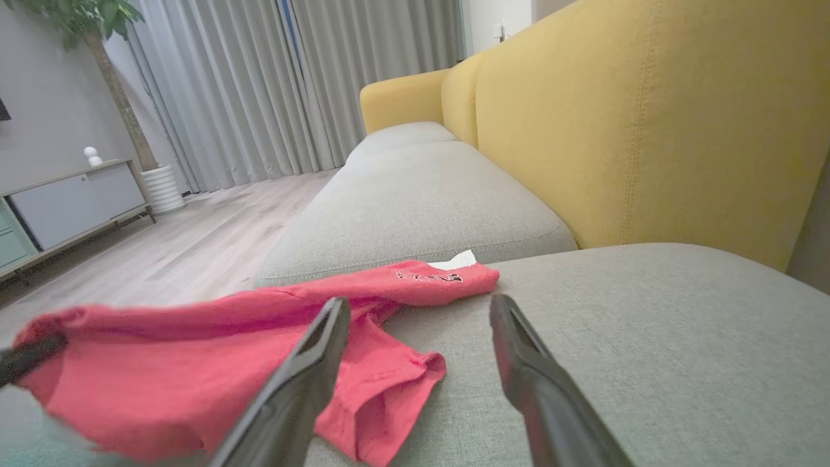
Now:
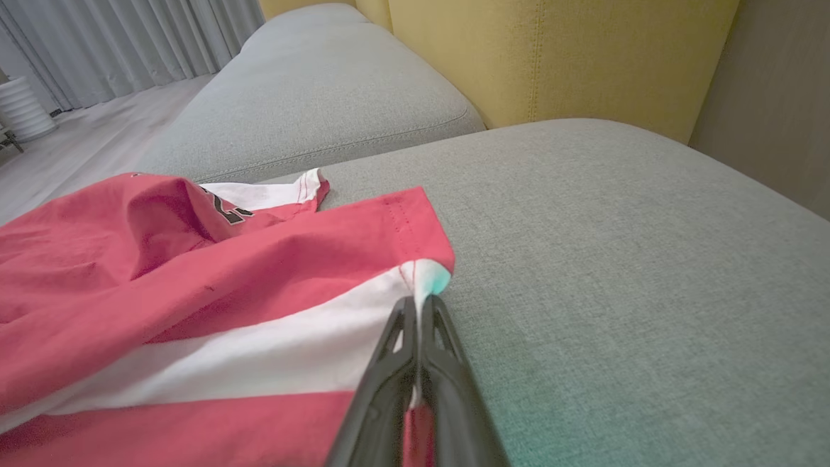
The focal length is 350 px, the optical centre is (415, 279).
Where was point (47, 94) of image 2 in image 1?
[183, 179]
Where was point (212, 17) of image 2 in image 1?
[322, 128]
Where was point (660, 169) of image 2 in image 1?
[772, 305]
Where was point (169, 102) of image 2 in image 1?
[278, 193]
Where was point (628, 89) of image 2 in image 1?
[723, 216]
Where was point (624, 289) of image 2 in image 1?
[757, 429]
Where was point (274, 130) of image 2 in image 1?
[387, 235]
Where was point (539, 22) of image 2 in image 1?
[634, 159]
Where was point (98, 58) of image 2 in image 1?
[228, 155]
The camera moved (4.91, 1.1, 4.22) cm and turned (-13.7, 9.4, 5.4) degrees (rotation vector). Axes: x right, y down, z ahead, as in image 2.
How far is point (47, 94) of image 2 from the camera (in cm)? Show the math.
Match in image 1: (183, 179)
Lens distortion: too large to triangulate
Depth ≈ 267.8 cm
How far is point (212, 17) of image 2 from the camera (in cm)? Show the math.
Match in image 1: (322, 128)
Lens distortion: too large to triangulate
Depth ≈ 268.0 cm
